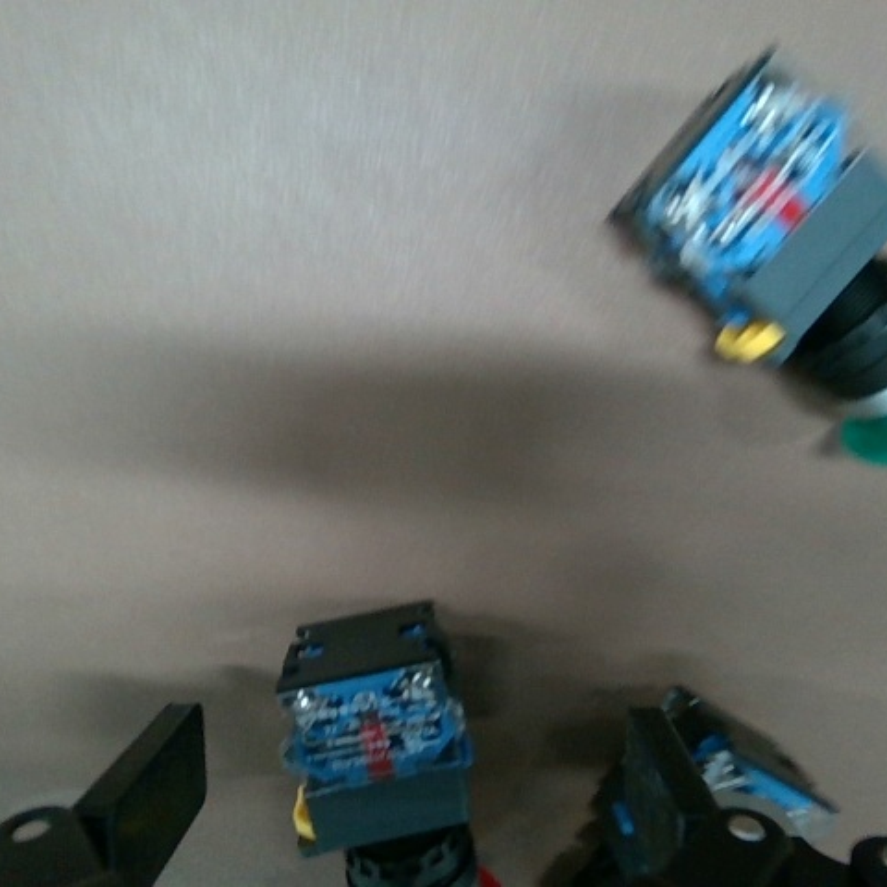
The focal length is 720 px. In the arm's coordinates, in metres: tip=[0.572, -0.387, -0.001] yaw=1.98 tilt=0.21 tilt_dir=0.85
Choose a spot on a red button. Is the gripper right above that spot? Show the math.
Red button: pixel (374, 751)
Going straight down, the gripper lands at: (417, 722)
Error right in the image: about -0.008 m
Error up in the image: about 0.007 m, ignoring height (the point only appears below the landing spot because of the viewpoint)
Image right, in the arm's axes = (cos(yaw), sin(yaw)) = (cos(1.98), sin(1.98)) = (-0.398, 0.917)
Image up, in the arm's axes = (-sin(yaw), cos(yaw)) = (-0.917, -0.398)
Move = error right * image right + error up * image up = -0.008 * (-0.398, 0.917) + 0.007 * (-0.917, -0.398) = (-0.003, -0.010) m
Target = tip + move = (0.572, -0.387) + (-0.003, -0.010) = (0.569, -0.397) m
Length of the move = sqrt((-0.003)^2 + (-0.010)^2) = 0.010 m
Lined up (within 0.02 m)? 0.010 < 0.02, so yes
